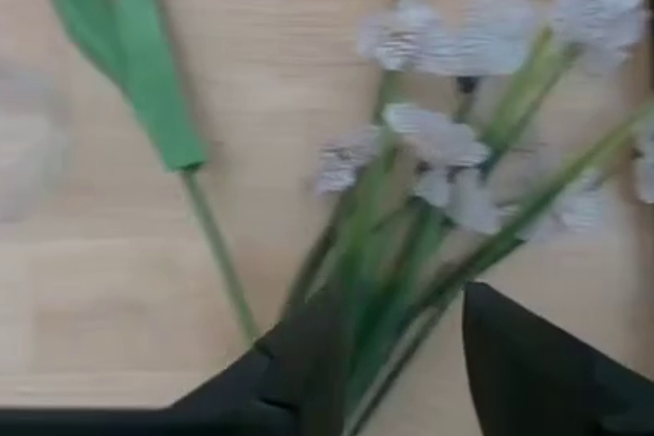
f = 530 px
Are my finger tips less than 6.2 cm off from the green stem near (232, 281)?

No.

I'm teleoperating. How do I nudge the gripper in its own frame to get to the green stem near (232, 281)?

5.6 cm to the left, 3.6 cm down, 7.4 cm forward.

